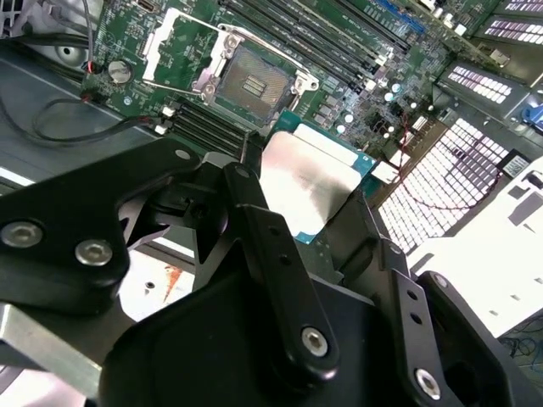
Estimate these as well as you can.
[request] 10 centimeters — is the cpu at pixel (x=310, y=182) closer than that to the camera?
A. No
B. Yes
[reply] A. No
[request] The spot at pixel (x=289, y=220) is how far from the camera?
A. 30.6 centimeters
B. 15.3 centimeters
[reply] B. 15.3 centimeters
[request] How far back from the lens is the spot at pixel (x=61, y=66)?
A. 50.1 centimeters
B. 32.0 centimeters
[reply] B. 32.0 centimeters
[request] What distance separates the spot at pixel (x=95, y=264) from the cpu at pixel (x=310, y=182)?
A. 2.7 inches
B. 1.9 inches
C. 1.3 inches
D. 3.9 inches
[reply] D. 3.9 inches
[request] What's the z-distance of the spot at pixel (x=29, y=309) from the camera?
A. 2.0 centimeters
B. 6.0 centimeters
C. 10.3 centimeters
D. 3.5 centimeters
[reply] B. 6.0 centimeters
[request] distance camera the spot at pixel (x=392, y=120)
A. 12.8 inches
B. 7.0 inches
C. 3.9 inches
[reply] A. 12.8 inches
